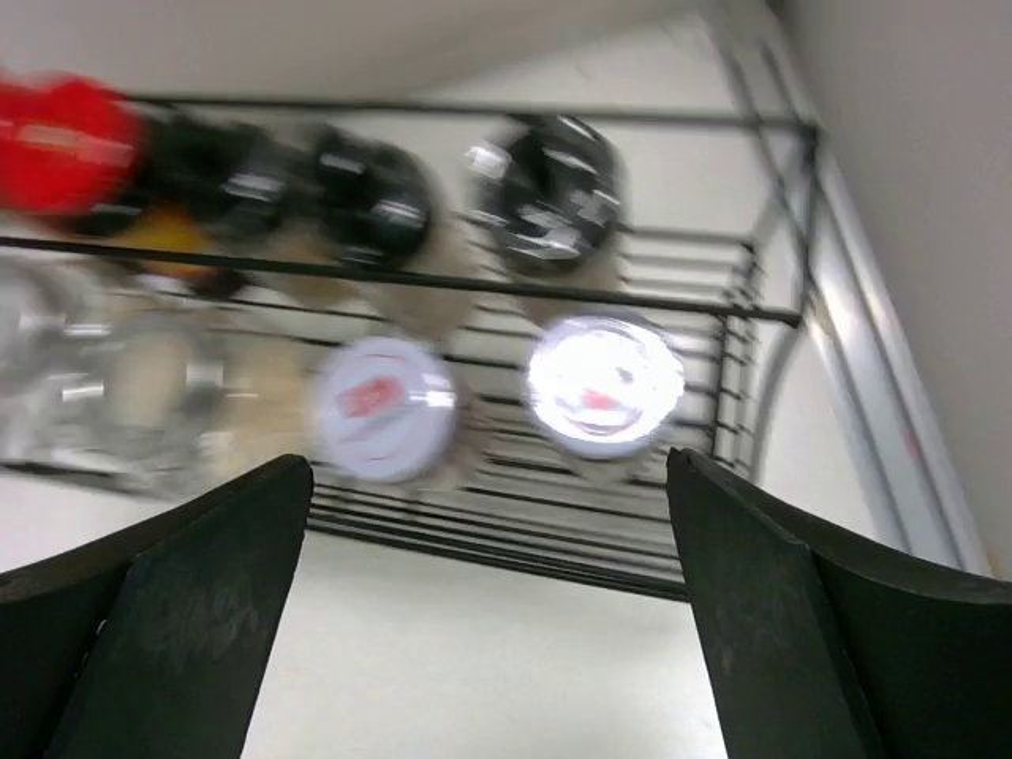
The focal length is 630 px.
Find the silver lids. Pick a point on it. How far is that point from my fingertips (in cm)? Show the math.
Where the fingertips would meet: pixel (487, 465), depth: about 14.9 cm
Silver lids: pixel (603, 385), depth: about 24.0 cm
Ahead = object depth - fingertip depth = 24.0 - 14.9 = 9.1 cm
Right of the fingertips: about 4.1 cm
Down from the fingertips: about -1.9 cm
Distance = sqrt(ahead^2 + right^2 + down^2) = sqrt(9.1^2 + 4.1^2 + (-1.9)^2) = 10.2 cm
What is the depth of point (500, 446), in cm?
49.1
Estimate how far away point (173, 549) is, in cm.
9.0
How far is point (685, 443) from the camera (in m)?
0.468
